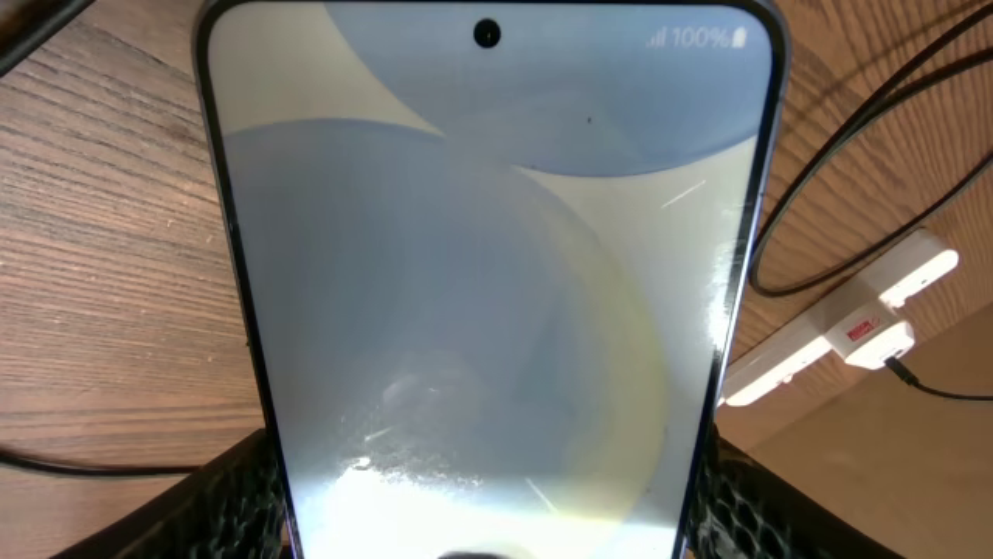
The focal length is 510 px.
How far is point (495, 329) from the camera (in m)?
0.077
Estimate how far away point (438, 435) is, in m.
0.083
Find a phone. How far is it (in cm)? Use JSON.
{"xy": [491, 160], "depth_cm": 6.7}
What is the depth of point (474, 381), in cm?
8.0
